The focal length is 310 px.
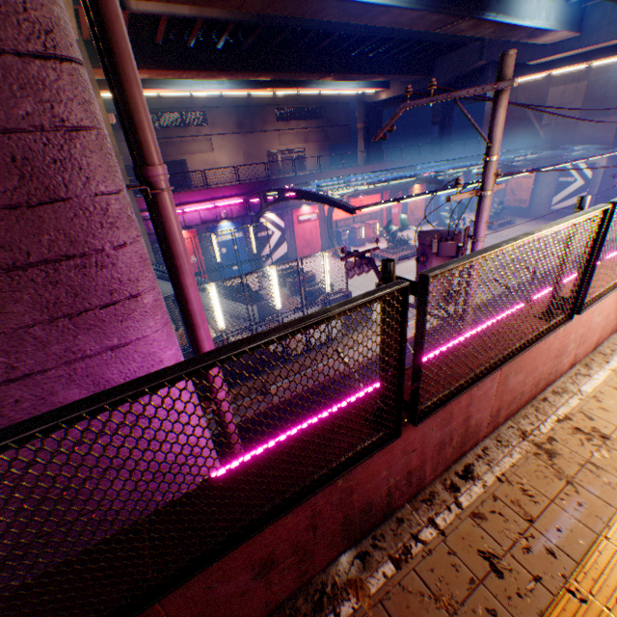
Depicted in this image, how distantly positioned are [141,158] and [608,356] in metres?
6.16

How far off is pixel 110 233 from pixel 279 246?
25.0 m

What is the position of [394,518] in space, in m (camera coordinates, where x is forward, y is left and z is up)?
(2.69, -0.75, -1.83)

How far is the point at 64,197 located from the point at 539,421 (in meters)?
4.90

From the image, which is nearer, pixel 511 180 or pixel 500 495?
pixel 500 495

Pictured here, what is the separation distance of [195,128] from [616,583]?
46.5m

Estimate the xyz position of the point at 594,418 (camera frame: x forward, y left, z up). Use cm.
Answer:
(343, -318, -123)

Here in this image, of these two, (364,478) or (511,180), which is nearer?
(364,478)

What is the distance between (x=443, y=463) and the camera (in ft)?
9.66

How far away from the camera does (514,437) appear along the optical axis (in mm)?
3305

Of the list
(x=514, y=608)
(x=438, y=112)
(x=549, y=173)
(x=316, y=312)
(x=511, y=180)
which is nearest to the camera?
(x=316, y=312)

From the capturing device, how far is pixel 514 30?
1736 cm

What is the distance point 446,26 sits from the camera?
615 inches

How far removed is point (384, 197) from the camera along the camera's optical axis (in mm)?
31047

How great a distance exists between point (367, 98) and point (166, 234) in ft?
133

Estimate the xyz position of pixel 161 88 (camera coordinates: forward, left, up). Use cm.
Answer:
(2270, 1082, 1621)

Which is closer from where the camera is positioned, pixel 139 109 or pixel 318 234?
pixel 139 109

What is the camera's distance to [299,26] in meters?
18.1

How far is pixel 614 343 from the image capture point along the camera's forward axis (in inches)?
177

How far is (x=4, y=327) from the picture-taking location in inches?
85.5

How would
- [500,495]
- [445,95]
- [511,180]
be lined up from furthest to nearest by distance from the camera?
[511,180] → [445,95] → [500,495]

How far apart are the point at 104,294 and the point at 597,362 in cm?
588

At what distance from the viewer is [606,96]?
1041 inches
